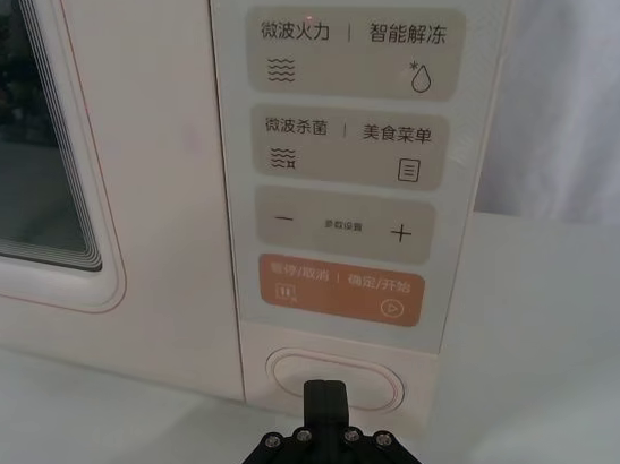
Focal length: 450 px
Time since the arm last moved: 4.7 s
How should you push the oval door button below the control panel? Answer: Press its centre firmly with closed fingertips.
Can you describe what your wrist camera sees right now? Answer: I see the front of a pale pink microwave with a control panel labelled in Chinese, and part of its dark door window is on the left. The microwave sits on a white surface, with a pale grey backdrop at the upper right. My black gripper is at the bottom of the view, in front of the oval button.
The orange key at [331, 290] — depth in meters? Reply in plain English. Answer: The orange key at [331, 290] lies at roughly 0.160 m from the camera.
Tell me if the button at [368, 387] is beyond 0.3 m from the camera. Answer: no
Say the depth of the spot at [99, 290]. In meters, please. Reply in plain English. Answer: The image puts the spot at [99, 290] at a depth of 0.194 m.
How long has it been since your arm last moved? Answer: My arm last moved 4.7 seconds ago.
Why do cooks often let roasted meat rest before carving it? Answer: Resting helps the meat hold on to its juices, so less runs out when it is cut.
